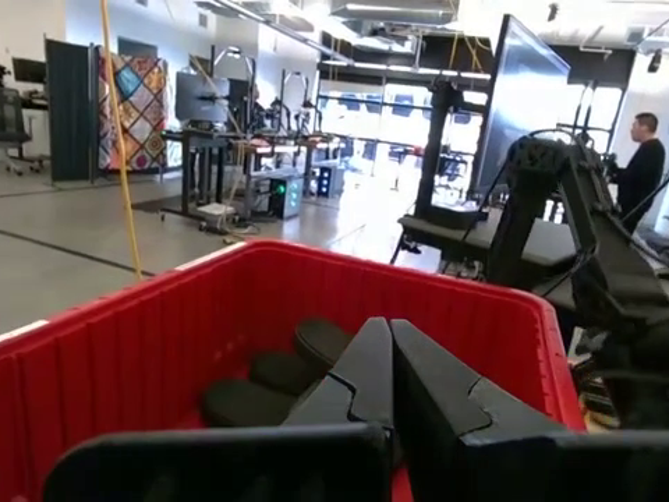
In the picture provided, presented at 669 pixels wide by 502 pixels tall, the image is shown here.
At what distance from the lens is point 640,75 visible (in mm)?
4611

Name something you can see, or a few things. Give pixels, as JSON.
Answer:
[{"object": "person", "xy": [637, 161]}]

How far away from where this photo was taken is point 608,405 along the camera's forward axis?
0.711 meters

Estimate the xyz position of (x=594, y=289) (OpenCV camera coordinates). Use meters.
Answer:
(0.254, 0.038, 0.431)

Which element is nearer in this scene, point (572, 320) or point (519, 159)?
point (519, 159)

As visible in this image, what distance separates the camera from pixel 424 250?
1.423 metres

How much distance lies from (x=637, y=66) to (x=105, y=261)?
5402 millimetres

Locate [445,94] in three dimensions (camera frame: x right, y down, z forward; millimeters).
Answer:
(306, -432, 1236)

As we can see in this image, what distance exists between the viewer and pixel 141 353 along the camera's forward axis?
1.397 feet

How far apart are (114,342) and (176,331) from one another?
86mm

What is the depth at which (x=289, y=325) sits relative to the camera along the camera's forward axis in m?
0.671

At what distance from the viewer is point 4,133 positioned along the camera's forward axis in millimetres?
5243

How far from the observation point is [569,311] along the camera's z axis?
0.998 m

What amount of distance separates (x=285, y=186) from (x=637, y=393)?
15.275 ft

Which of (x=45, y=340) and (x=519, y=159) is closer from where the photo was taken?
(x=45, y=340)

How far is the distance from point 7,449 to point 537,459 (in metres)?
0.379

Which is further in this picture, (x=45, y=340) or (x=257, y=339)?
(x=257, y=339)

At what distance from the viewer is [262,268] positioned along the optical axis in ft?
2.127
